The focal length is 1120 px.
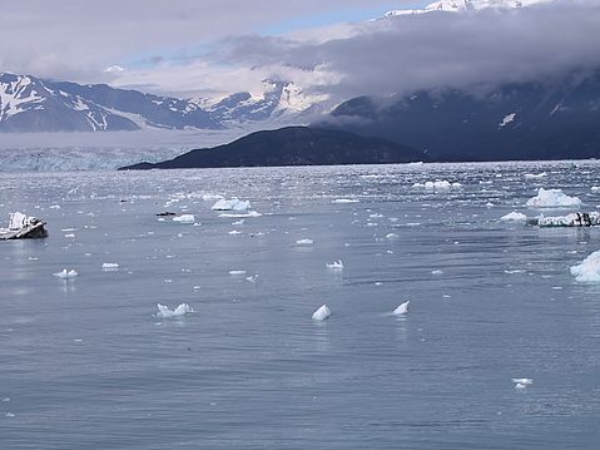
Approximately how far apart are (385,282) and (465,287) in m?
2.25

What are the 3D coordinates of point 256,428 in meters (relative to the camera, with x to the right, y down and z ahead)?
(-0.52, 2.40, 13.18)

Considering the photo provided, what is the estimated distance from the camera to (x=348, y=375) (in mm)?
16005

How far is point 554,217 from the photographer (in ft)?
153

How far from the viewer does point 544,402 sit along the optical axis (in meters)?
14.1

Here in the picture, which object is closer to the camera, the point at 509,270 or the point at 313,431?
the point at 313,431

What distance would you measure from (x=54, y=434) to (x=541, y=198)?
161 feet

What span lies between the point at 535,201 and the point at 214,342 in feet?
143

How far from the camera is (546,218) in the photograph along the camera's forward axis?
1722 inches

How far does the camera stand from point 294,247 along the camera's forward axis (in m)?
37.4

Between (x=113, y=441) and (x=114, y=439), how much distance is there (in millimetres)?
110

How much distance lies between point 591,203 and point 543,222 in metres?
18.8

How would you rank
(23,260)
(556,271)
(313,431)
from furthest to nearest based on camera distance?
(23,260) → (556,271) → (313,431)

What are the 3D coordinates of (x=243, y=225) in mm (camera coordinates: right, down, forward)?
(-2512, 12, 50250)

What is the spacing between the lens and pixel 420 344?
59.9 ft

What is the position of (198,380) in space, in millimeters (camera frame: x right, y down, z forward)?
(-1445, 2215, 15936)

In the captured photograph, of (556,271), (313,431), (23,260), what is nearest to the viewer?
(313,431)

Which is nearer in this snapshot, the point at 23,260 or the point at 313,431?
the point at 313,431

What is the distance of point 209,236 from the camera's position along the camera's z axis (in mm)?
43586

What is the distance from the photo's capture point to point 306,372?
16.3m

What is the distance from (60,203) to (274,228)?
36199mm

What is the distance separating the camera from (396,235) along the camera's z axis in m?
41.6
